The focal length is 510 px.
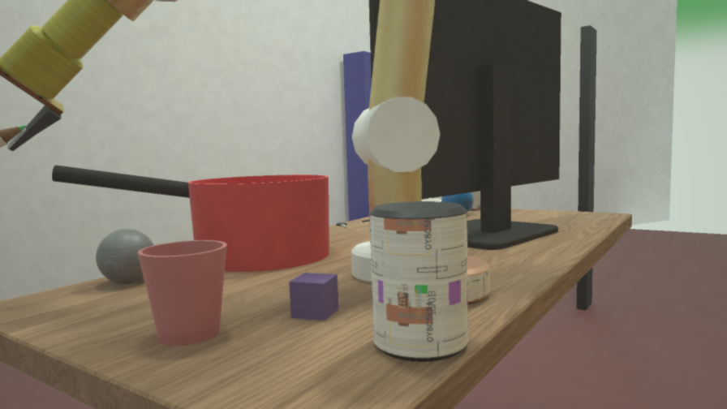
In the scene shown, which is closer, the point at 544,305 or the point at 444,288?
the point at 444,288

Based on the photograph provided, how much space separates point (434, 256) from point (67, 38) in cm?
41.6

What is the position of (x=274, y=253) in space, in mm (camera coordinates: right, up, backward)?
(-116, -64, -669)

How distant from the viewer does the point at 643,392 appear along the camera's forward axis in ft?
5.508

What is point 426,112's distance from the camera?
56.8 centimetres

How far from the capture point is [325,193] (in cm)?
73.0

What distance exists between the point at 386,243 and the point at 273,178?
1.674 ft

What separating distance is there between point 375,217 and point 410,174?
0.220 m

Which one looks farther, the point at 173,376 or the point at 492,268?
the point at 492,268

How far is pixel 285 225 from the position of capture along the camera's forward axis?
0.670m

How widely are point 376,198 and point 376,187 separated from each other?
1.2cm

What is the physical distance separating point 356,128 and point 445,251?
0.976 ft

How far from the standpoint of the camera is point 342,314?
484 millimetres

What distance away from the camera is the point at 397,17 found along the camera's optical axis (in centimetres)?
56.9

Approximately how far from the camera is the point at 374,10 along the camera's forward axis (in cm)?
65.6

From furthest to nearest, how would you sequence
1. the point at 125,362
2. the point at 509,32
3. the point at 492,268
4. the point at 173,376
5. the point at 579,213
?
the point at 579,213 > the point at 509,32 > the point at 492,268 > the point at 125,362 > the point at 173,376

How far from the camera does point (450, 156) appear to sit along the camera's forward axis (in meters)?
0.788

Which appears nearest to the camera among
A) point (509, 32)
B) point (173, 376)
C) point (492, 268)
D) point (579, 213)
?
point (173, 376)

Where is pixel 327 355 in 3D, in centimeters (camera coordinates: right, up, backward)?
(-2.7, -11.5, -38.9)

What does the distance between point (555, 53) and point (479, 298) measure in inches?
27.24

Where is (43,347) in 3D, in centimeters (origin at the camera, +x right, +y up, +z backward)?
(-26.4, -11.8, -42.4)

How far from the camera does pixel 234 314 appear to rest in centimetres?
49.4
